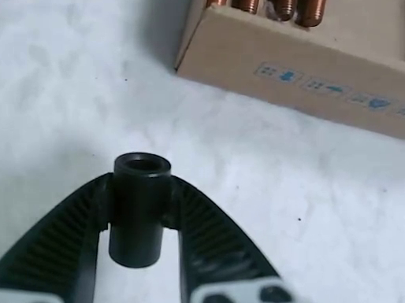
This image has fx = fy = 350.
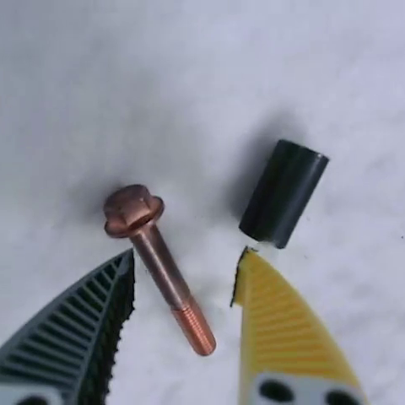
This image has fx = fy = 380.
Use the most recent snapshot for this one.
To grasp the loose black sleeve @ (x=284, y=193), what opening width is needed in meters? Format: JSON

{"estimate_m": 0.019}

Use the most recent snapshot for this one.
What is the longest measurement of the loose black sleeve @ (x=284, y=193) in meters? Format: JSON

{"estimate_m": 0.036}

